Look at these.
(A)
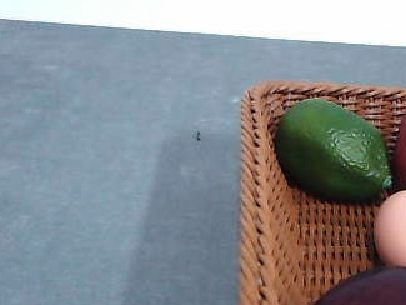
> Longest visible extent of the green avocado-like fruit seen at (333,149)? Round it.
roughly 0.08 m
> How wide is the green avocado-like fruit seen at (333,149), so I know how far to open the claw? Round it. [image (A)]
roughly 0.06 m
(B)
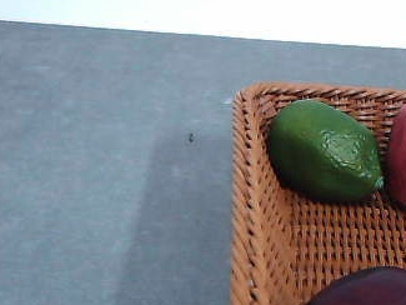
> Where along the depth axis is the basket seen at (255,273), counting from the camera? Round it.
roughly 0.22 m
